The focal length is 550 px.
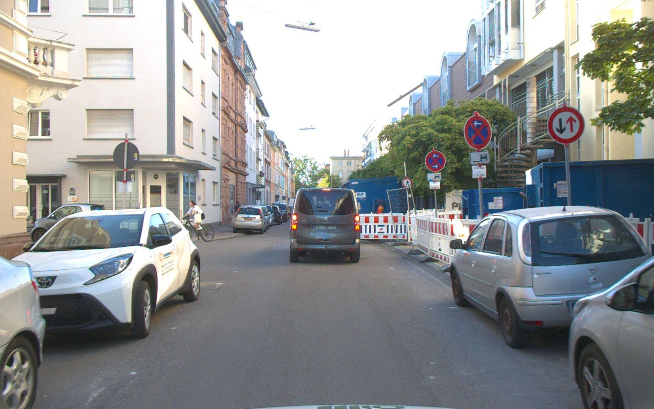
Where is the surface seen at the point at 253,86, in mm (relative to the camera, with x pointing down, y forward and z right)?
(-10922, 55098, -7924)

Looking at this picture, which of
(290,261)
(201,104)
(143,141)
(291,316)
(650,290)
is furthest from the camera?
(201,104)

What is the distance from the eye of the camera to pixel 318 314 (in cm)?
763

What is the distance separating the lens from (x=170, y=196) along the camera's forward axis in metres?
27.1

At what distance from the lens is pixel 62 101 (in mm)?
13001

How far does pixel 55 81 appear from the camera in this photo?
41.2ft

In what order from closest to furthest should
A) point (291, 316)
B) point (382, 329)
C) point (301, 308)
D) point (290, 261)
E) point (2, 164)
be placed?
1. point (382, 329)
2. point (291, 316)
3. point (301, 308)
4. point (2, 164)
5. point (290, 261)

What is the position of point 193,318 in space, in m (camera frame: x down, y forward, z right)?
(1.53, 7.56, -1.91)

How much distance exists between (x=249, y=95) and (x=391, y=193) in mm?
36615

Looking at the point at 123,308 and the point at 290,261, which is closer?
the point at 123,308

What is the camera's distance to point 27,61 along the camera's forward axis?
1194cm

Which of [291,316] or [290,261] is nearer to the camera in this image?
[291,316]

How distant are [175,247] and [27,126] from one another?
628 cm

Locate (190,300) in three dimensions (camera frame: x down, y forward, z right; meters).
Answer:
(1.52, 8.82, -2.27)

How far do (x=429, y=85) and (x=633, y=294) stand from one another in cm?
4689

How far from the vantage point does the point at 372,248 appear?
2003cm

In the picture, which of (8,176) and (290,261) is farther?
(290,261)

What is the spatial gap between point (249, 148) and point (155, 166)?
2971cm

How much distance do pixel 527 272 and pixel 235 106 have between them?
41637 mm

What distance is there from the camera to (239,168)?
45906 millimetres

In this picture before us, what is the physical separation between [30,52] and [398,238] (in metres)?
14.1

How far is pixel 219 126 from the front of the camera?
37840 mm

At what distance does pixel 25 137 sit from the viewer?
11819 millimetres
